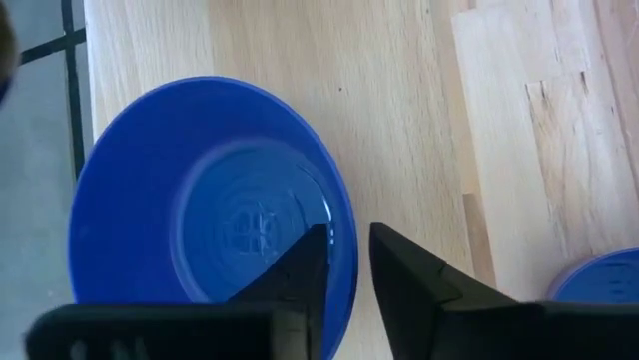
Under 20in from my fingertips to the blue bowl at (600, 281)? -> yes
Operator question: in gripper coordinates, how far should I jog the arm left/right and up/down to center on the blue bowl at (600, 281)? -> 7.3in right; 3.4in down
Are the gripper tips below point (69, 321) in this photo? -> no
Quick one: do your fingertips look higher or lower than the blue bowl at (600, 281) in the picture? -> higher
